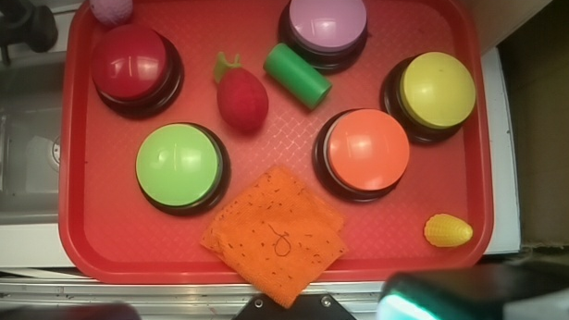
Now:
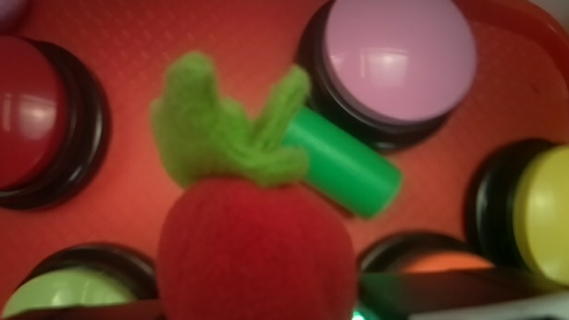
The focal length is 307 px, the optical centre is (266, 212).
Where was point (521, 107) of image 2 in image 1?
[412, 43]
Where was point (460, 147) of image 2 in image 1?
[375, 68]
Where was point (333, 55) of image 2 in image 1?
[296, 26]
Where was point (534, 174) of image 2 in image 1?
[407, 68]
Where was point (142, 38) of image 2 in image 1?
[196, 27]
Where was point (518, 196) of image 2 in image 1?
[400, 81]
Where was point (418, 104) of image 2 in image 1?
[338, 40]
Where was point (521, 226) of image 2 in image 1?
[403, 95]
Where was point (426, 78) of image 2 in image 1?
[341, 27]
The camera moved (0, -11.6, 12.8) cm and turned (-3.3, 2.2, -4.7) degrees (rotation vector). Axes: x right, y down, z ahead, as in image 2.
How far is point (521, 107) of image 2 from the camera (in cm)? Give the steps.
Same point in image 1: (412, 43)
Lens distortion: too large to triangulate
Depth ~ 16.8 cm
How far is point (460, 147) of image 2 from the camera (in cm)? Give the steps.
Same point in image 1: (375, 68)
Lens distortion: too large to triangulate
Depth ~ 16.6 cm
